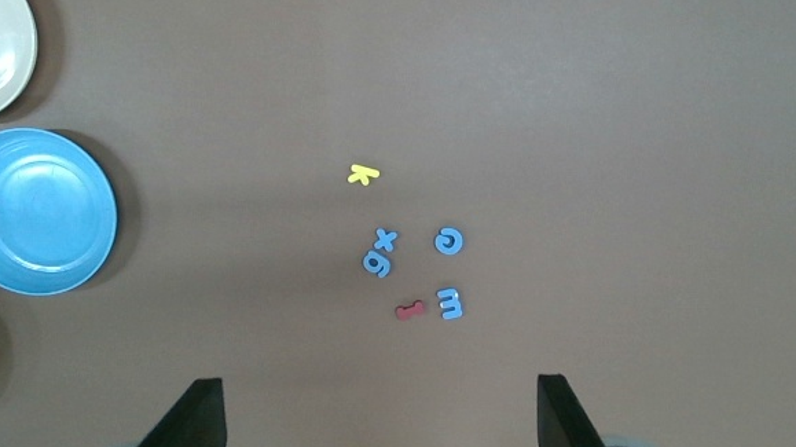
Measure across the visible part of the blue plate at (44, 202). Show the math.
Physical size ~ 19.6 cm
Edges: (44, 131), (44, 295)
Apparent size = 295 - 131 = 164 px
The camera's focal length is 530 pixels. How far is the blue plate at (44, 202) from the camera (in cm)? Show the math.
Distance from the camera = focal length * physical size / apparent size = 530 * 19.6 / 164 = 63.3 cm
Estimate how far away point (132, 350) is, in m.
0.664
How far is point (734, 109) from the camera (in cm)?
60.7
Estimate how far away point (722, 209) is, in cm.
62.3
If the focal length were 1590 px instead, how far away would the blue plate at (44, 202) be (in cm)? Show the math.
Distance from the camera = focal length * physical size / apparent size = 1590 * 19.6 / 164 = 190.0 cm
